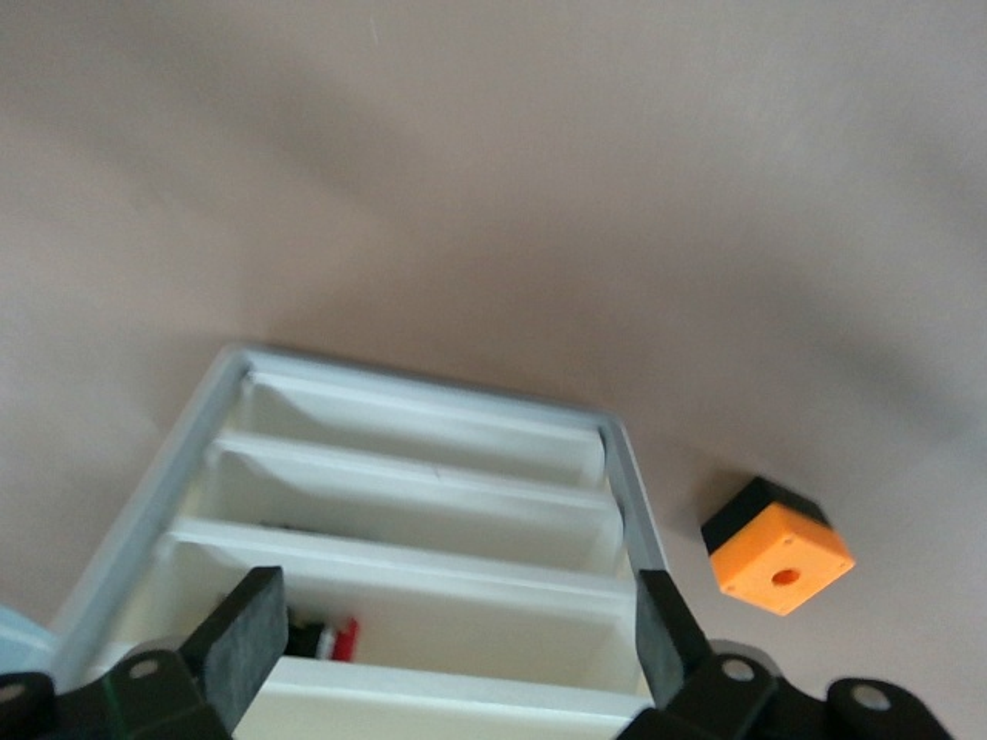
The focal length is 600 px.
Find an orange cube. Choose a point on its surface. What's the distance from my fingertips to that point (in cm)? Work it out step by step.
Where the fingertips would meet: pixel (460, 602), depth ≈ 16.4 cm
Orange cube: pixel (773, 543), depth ≈ 44.8 cm
Forward = object depth − fingertip depth = 44.8 − 16.4 = 28.4 cm
Right of the fingertips ≈ 21.8 cm
Down from the fingertips ≈ 6.4 cm
Distance = √(forward² + right² + down²) = √(28.4² + 21.8² + 6.4²) = 36.4 cm
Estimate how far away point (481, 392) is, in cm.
43.9
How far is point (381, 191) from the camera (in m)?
0.359
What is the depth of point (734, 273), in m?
0.389
